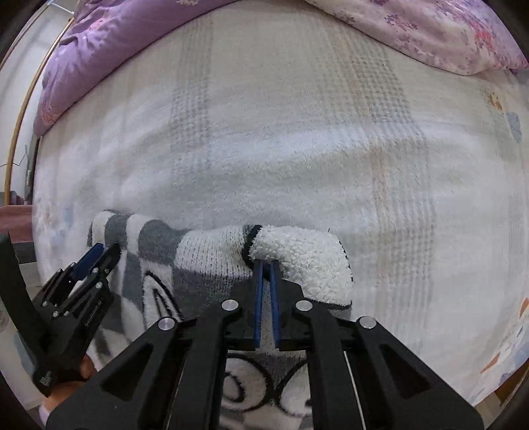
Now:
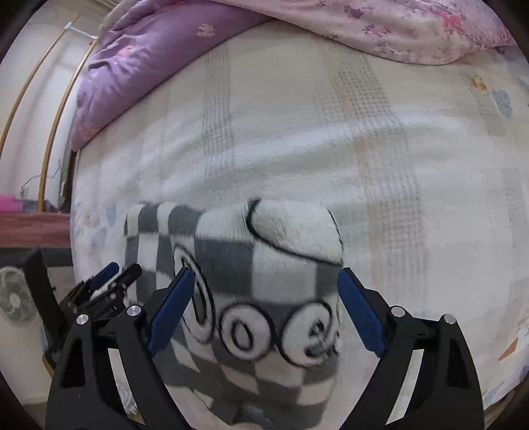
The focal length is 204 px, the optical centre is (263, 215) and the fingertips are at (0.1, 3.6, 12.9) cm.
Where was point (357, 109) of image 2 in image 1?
[373, 110]
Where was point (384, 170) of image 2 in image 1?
[401, 191]
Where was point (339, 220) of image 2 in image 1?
[344, 250]
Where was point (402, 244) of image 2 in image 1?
[410, 277]
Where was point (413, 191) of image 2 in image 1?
[429, 218]
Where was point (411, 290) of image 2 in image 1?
[412, 323]
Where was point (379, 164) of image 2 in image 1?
[396, 184]
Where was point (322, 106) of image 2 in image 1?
[331, 100]
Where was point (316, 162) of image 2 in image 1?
[321, 175]
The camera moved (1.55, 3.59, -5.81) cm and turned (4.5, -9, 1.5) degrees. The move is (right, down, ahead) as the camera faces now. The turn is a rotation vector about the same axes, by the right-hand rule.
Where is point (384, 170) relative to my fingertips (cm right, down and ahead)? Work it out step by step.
Same point in image 1: (401, 191)
Lens distortion: too large to triangulate
Depth ≈ 19.4 cm
Right of the camera ≈ 13.3 cm
Down from the camera ≈ -5.0 cm
From the fingertips = (right, down, depth) − fingertips = (13.3, -5.0, 19.4) − (0.1, 3.6, 12.9) = (13.2, -8.6, 6.5) cm
Is that point where the fingertips would close? no
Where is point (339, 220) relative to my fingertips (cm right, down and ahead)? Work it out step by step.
Same point in image 1: (344, 250)
Lens distortion: small
Without the rotation = (344, 250) rotated by (-4.5, 9, -1.5) degrees = (387, 268)
Parallax in x = 387 − 339 = 48 px
Pixels from centre = 387 − 263 = 124 px
Depth = (focal length × move right − pixels from centre × move ahead) ÷ parallax = (204 × 1.55 − 124 × (-5.81)) ÷ 48 = (316.2 − (-720.44)) ÷ 48 = 1036.64 ÷ 48 = 21.6 cm
Right of the camera ≈ 8.5 cm
Down from the camera ≈ 0.6 cm
From the fingertips = (right, down, depth) − fingertips = (8.5, 0.6, 21.6) − (0.1, 3.6, 12.9) = (8.4, -3.0, 8.7) cm
Is that point where the fingertips would close? no
